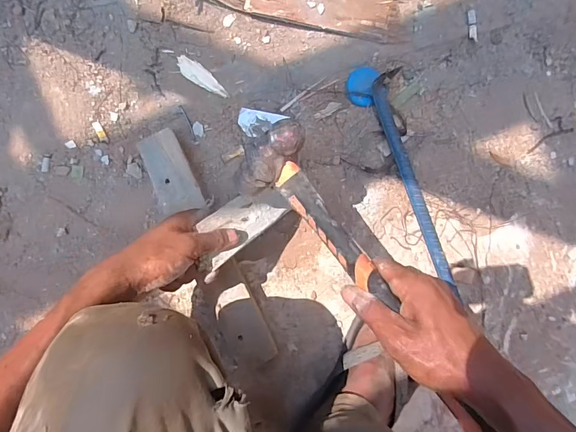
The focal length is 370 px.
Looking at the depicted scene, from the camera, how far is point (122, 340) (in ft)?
0.761

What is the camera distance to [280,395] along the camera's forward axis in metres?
0.527

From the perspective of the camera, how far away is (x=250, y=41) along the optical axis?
485mm

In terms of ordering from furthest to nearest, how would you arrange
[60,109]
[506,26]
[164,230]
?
[506,26], [60,109], [164,230]

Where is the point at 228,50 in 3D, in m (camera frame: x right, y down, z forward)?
(-0.082, -0.229, 0.483)

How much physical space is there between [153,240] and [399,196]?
34.6cm

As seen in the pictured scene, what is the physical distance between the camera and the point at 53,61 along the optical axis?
45.9 cm

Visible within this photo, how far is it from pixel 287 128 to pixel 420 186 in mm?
302

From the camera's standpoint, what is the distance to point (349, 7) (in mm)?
483

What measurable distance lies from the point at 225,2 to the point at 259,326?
0.432m

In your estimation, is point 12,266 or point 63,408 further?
point 12,266

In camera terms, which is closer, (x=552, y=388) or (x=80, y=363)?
(x=80, y=363)

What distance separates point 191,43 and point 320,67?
18.1cm

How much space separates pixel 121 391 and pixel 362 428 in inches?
9.68

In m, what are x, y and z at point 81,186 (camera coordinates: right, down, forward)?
(-0.282, -0.041, 0.482)

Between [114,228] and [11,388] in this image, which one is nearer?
[11,388]

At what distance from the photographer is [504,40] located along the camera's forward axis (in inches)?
20.87

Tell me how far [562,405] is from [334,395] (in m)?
0.355

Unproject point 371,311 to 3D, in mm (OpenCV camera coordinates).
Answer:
(71, 81, 337)

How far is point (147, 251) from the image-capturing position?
0.348 metres

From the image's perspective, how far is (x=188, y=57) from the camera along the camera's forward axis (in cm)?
47.7

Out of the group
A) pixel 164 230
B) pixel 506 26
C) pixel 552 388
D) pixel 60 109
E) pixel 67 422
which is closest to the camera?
pixel 67 422

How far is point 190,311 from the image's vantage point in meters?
0.502
